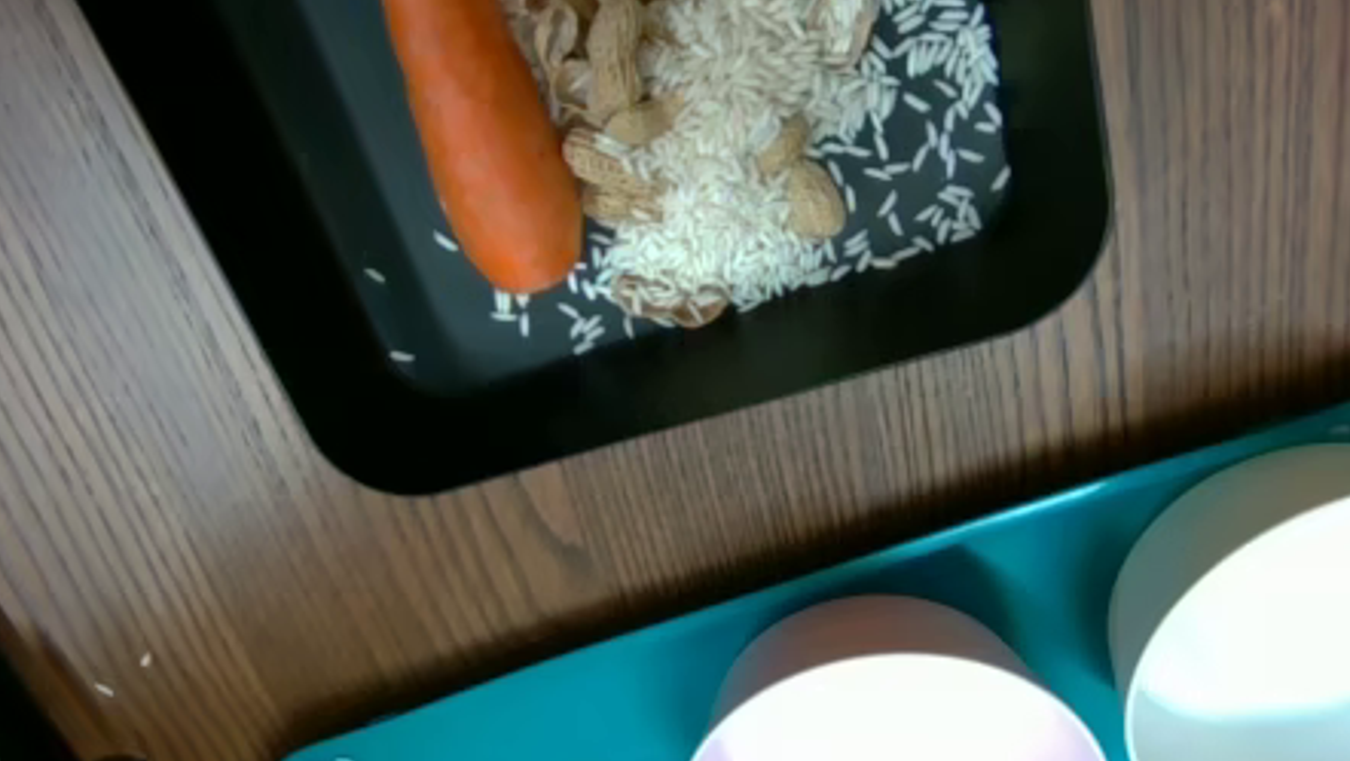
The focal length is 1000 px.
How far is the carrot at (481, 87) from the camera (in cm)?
22.0
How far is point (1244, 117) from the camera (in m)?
0.231
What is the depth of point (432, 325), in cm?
26.4
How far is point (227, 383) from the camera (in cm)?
27.9
